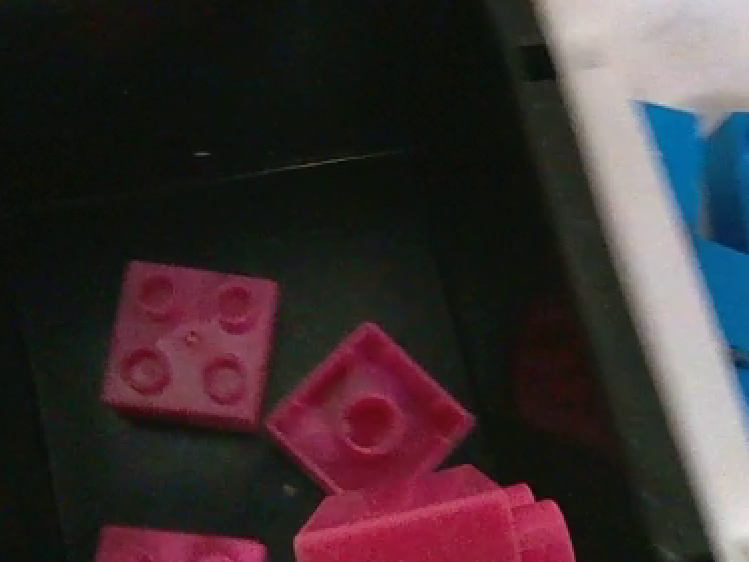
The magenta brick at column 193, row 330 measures 3.2 centimeters across.
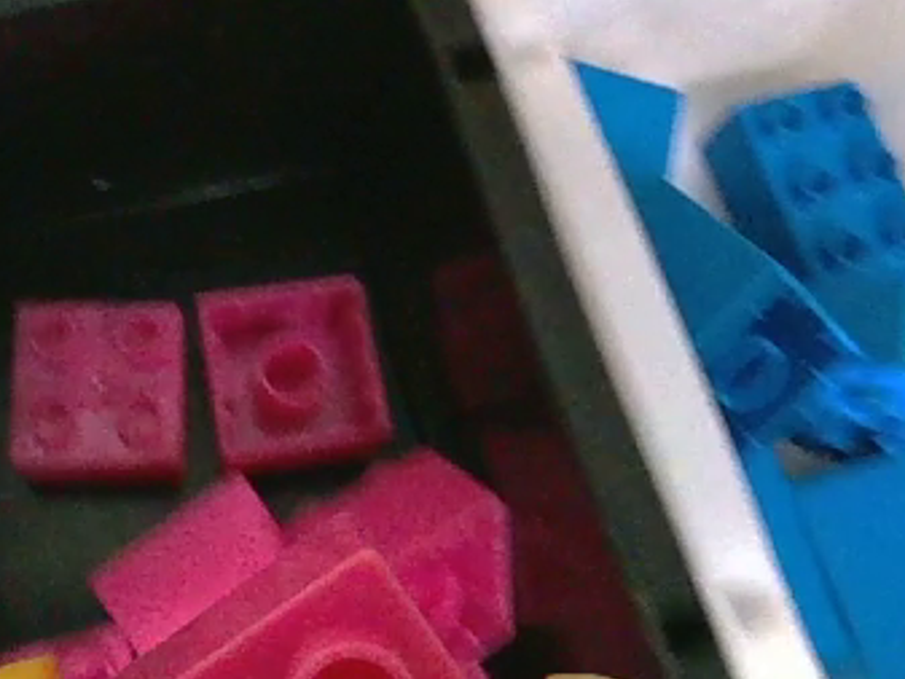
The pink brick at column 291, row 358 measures 3.1 centimeters across.
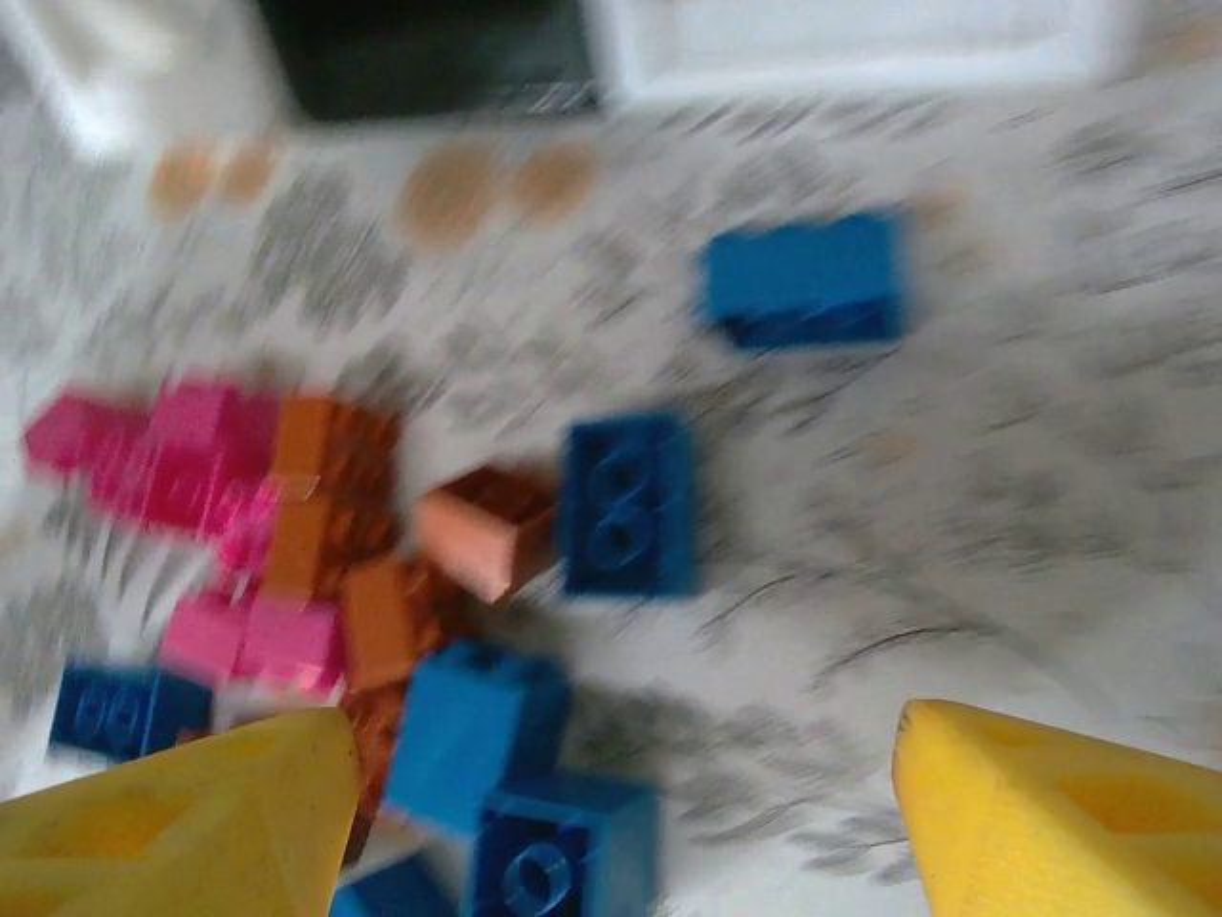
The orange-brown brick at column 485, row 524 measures 3.7 centimeters across.
